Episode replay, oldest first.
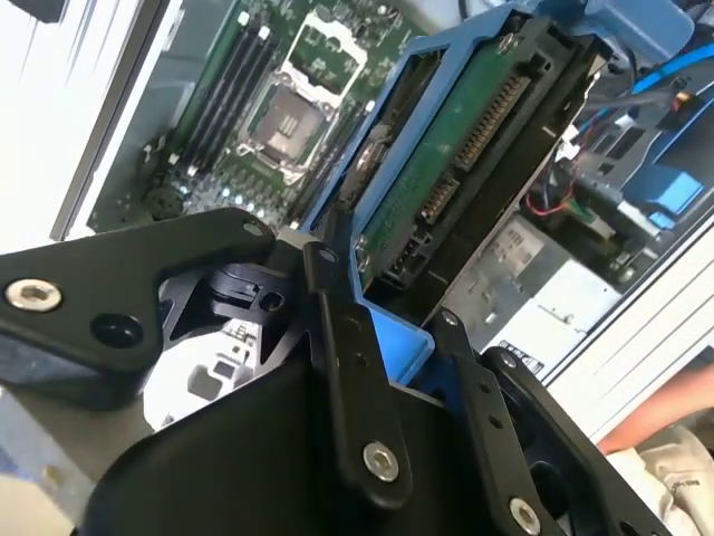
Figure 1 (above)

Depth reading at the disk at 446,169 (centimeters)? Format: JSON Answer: {"value_cm": 12.4}
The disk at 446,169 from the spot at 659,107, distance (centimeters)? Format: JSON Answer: {"value_cm": 32.0}
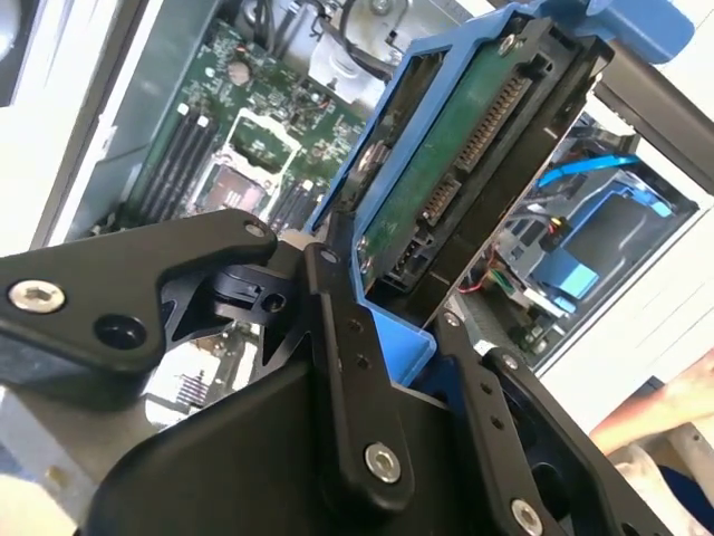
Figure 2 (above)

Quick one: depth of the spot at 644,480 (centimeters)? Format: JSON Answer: {"value_cm": 86.8}
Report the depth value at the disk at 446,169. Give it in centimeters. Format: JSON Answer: {"value_cm": 11.9}
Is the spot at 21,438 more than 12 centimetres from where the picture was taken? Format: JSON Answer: {"value": false}
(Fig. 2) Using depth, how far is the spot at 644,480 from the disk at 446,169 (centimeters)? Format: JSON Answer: {"value_cm": 103.4}
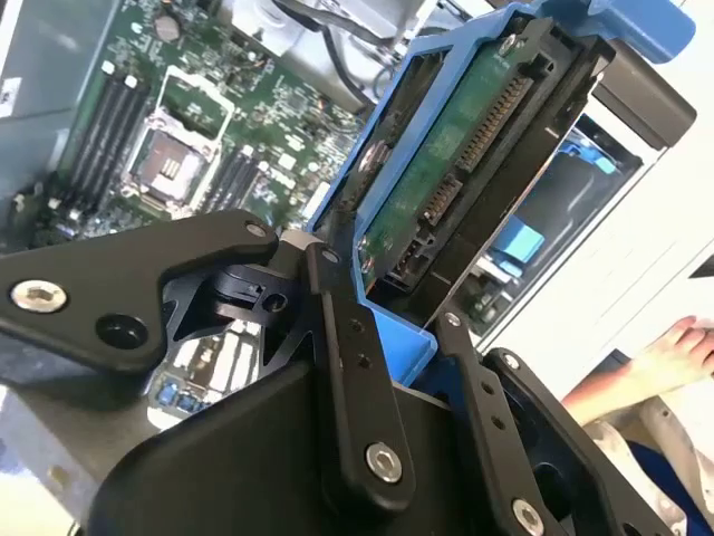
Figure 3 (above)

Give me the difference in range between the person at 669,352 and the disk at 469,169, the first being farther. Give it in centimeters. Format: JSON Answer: {"value_cm": 65.6}
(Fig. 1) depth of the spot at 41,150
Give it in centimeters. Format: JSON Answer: {"value_cm": 47.3}
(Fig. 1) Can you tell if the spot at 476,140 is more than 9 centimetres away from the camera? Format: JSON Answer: {"value": true}
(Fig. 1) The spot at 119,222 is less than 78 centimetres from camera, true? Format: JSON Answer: {"value": true}
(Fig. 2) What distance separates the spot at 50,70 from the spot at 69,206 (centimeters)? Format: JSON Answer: {"value_cm": 10.2}
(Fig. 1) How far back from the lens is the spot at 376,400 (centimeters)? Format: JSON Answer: {"value_cm": 7.6}
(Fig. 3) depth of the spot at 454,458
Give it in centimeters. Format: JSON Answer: {"value_cm": 8.4}
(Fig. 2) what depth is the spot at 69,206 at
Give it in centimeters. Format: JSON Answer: {"value_cm": 33.9}
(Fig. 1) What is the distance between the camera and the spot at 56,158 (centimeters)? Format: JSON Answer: {"value_cm": 47.6}
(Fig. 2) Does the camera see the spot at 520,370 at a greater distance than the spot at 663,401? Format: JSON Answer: {"value": false}
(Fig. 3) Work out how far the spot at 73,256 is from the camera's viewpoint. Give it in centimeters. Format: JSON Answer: {"value_cm": 7.5}
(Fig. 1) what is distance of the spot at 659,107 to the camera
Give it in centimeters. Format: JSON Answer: {"value_cm": 34.2}
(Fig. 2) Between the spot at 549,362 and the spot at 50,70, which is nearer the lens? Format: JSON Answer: {"value": "spot at 50,70"}
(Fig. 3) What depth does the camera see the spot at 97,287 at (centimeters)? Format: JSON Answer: {"value_cm": 7.2}
